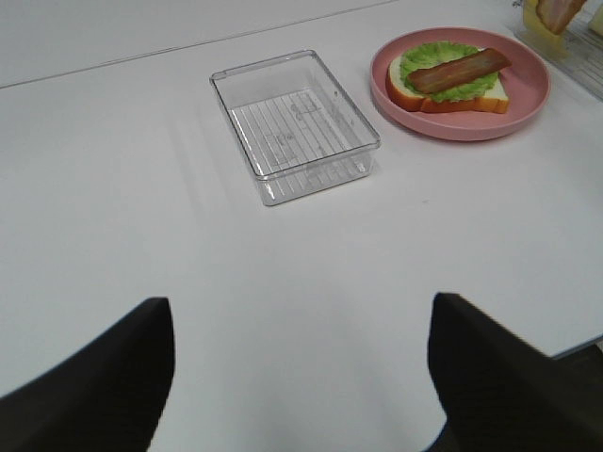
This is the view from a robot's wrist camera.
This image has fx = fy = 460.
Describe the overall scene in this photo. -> A mostly bare white table holds an empty wire basket and a pink plate with an open-faced sandwich of bread, lettuce and a brown strip that looks like bacon. Two dark gripper fingers reach in from the bottom edge, and part of a yellowish object holding something brown and cream is visible in the top right corner.
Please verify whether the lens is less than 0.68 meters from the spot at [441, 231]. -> Yes
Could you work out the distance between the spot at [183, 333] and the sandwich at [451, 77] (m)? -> 0.41 meters
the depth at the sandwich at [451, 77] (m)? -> 0.55 meters
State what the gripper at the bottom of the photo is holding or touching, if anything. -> The gripper's dark fingers are apart and nothing is visible between them.
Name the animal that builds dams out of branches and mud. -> The beaver
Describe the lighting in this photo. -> Bright and even
